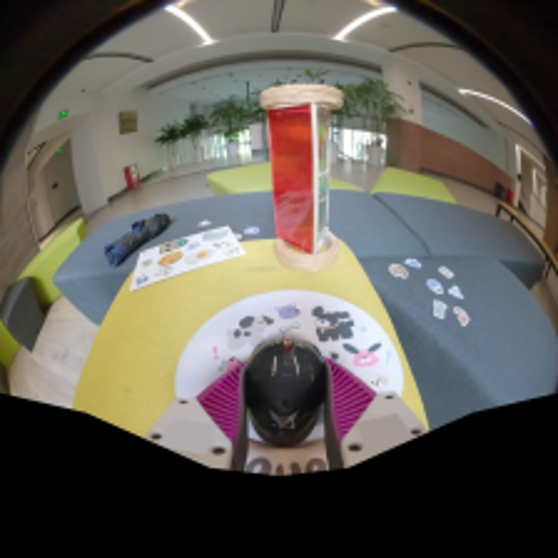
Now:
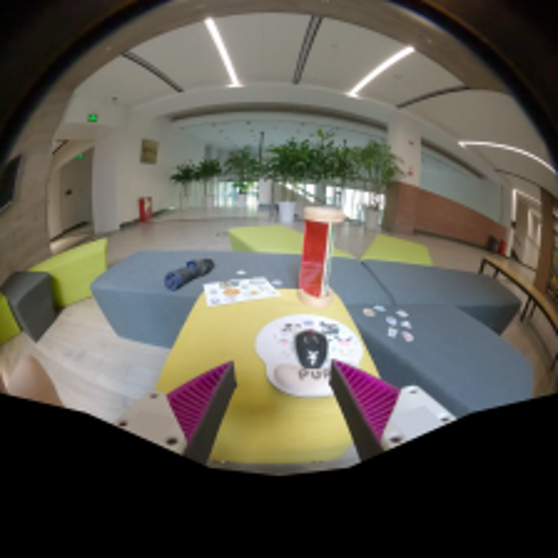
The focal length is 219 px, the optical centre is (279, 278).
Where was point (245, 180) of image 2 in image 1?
[234, 129]
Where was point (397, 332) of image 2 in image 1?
[446, 308]
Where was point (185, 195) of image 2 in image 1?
[173, 154]
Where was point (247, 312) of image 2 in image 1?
[182, 295]
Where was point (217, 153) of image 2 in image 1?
[203, 108]
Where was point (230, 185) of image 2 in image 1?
[221, 137]
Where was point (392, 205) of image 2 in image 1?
[395, 143]
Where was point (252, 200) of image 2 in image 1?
[245, 147]
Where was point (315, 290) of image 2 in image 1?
[303, 239]
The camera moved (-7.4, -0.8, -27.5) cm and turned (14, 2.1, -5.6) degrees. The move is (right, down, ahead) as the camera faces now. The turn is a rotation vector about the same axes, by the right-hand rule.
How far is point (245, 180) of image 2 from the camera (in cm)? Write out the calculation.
Same point in image 1: (234, 129)
Lens distortion: too large to triangulate
Depth ≈ 549.3 cm
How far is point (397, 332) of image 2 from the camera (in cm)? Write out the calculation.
Same point in image 1: (446, 308)
Lens distortion: too large to triangulate
Depth ≈ 55.0 cm
